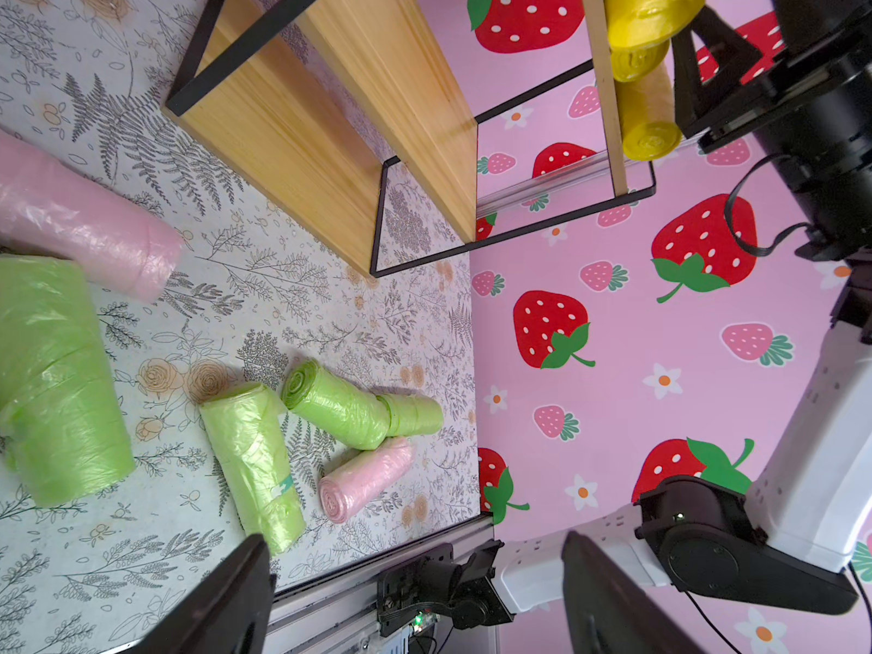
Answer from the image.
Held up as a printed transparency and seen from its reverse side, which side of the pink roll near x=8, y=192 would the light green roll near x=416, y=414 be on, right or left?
left
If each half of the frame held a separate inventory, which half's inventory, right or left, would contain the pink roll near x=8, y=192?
left
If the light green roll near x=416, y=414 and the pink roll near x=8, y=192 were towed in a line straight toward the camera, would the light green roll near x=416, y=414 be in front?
no
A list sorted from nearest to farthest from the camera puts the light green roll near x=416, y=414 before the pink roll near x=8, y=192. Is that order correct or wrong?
wrong
